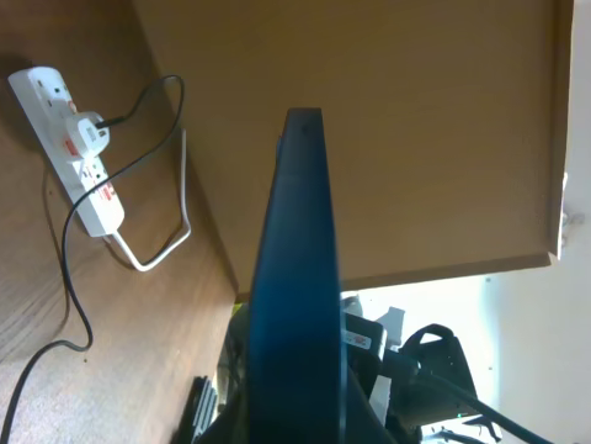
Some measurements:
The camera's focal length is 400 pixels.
distance the surface at (571, 291) and the surface at (498, 310)
A. 0.267 m B. 0.147 m C. 0.485 m D. 0.081 m
-> C
Compared with the surface at (271, 107), is the surface at (177, 363) farther from the camera?
A. No B. Yes
-> A
Compare the surface at (571, 291) with the surface at (366, 218): which one is closer to the camera?
A. the surface at (366, 218) B. the surface at (571, 291)
-> A
What's the distance from my viewpoint to the surface at (498, 310)?
A. 2.734 m B. 4.928 m C. 8.882 m D. 1.517 m
-> A
depth from camera for the surface at (424, 95)
A. 0.333 m B. 0.775 m C. 0.218 m D. 0.508 m
-> B
Estimate the camera's range to the surface at (560, 369).
A. 4.601 m B. 7.348 m C. 2.880 m D. 11.737 m
-> C
If you stretched a string from the surface at (177, 363) straight to the surface at (560, 369), how long would it be?
A. 1.577 m B. 6.561 m C. 3.217 m
-> C
